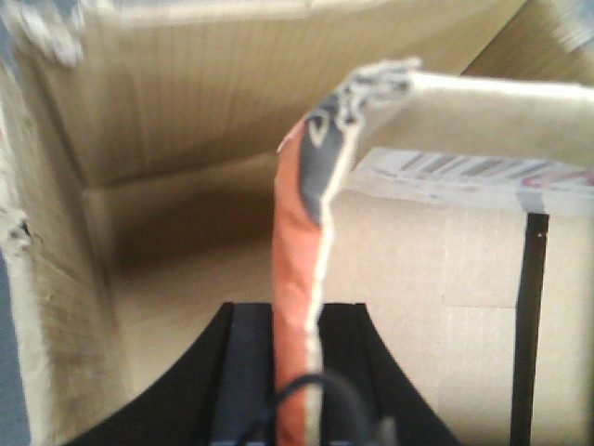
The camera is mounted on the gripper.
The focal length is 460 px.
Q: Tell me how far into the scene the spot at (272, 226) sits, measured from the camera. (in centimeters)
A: That's 32.5 centimeters.
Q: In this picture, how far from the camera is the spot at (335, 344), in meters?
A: The camera is 0.083 meters from the spot at (335, 344).
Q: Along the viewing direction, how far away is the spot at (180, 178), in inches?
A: I'd say 13.1 inches.
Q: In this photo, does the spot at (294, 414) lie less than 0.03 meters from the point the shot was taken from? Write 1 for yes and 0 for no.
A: 0
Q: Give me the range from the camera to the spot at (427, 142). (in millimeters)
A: The depth is 100 millimeters.
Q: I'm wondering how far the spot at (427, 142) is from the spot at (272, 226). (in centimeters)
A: My estimate is 23.0 centimeters.
